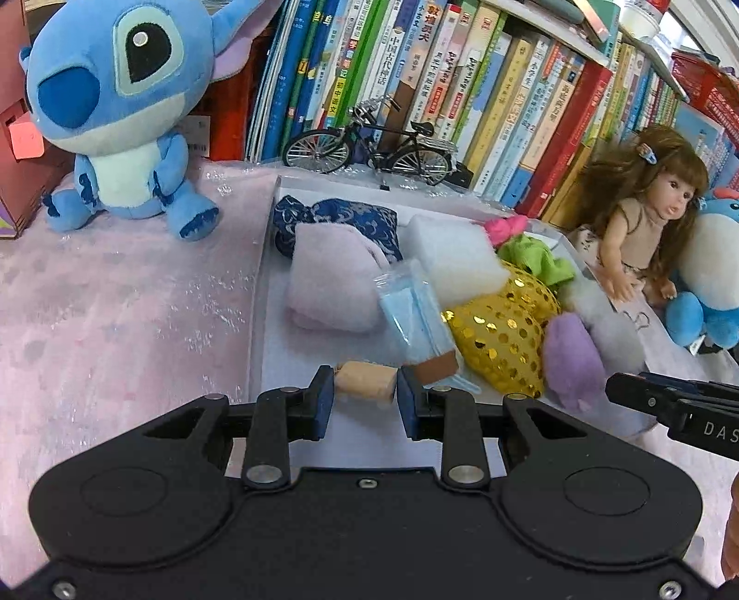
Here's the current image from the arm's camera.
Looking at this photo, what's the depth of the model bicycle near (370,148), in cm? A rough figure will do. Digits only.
34
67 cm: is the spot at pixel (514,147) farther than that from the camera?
no
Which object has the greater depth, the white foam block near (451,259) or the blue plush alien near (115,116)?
white foam block
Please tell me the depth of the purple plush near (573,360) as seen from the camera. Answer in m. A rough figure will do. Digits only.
0.18
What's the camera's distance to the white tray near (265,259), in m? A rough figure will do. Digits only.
0.22
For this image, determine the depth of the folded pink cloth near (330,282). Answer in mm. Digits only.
178
